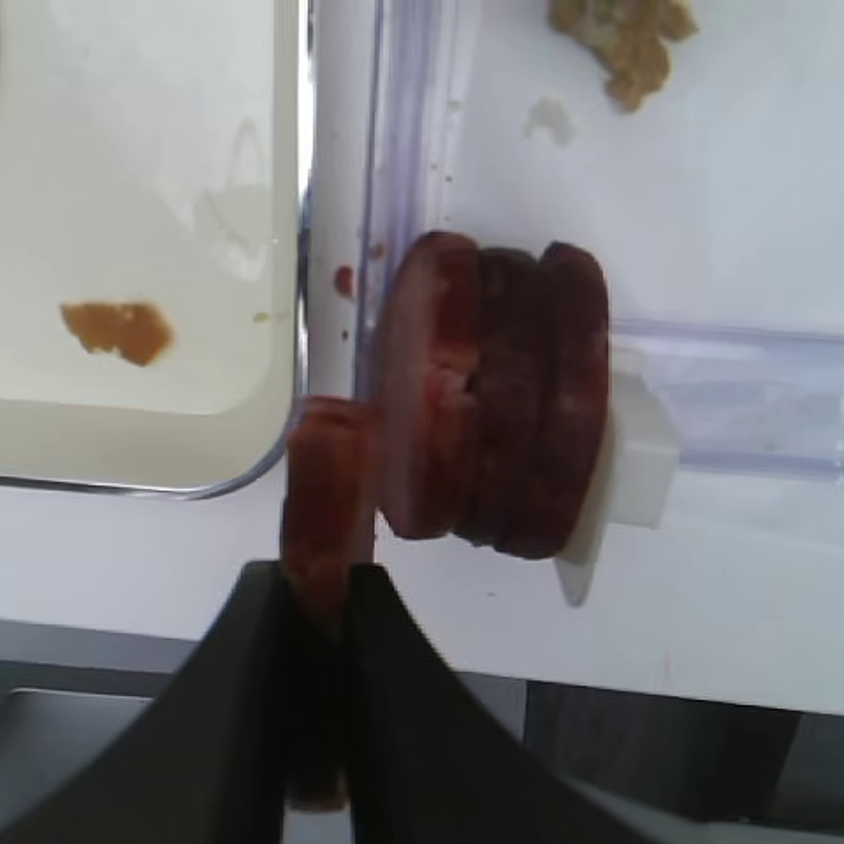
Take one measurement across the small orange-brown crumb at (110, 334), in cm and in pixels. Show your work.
True span ≈ 2.4 cm
Endpoints: (74, 334), (173, 334)
Span in pixels = 173 − 74 = 99 px
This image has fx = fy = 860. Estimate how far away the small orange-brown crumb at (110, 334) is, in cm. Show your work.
Distance from the camera = focal length × true span / span in pixels = 860 × 2.4 / 99 = 20.8 cm
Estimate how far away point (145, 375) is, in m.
0.209
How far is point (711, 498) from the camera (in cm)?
21.0
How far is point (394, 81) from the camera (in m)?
0.178
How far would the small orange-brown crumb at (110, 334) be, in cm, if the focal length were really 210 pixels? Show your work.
Distance from the camera = focal length × true span / span in pixels = 210 × 2.4 / 99 = 5.1 cm
